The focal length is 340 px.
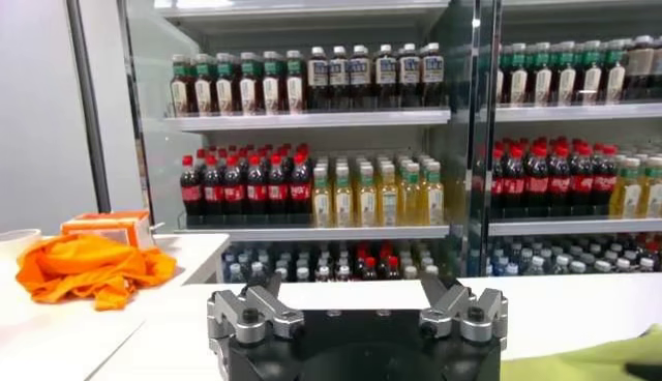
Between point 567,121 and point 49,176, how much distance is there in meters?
2.357

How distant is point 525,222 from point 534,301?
25.59 inches

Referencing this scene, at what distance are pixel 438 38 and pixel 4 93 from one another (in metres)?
1.979

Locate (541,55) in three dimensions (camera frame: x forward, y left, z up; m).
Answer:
(1.030, -0.642, 0.427)

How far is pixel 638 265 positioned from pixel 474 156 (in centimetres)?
71.9

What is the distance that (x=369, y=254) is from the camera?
1.179m

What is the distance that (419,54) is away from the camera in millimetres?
1042

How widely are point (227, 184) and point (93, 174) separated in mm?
1015

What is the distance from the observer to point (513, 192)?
1077 millimetres

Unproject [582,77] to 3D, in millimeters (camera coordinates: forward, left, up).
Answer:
(1039, -775, 364)

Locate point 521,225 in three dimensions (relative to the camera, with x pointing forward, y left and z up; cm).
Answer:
(106.2, -59.7, -9.2)

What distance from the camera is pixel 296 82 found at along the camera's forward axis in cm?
103.8

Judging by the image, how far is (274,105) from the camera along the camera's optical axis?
41.52 inches

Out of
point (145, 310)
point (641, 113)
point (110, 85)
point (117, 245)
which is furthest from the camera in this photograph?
point (110, 85)

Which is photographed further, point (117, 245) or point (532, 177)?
point (532, 177)

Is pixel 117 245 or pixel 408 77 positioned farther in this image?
pixel 408 77

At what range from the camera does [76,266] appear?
0.593 m

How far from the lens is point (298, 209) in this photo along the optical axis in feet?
3.610

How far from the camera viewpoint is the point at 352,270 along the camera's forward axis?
3.823 ft

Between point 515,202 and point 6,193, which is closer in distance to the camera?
point 515,202

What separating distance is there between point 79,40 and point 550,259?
216.5cm

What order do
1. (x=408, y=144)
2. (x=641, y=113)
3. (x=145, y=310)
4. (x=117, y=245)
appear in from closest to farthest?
(x=145, y=310)
(x=117, y=245)
(x=641, y=113)
(x=408, y=144)

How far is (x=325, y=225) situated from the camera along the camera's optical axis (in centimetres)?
109.6
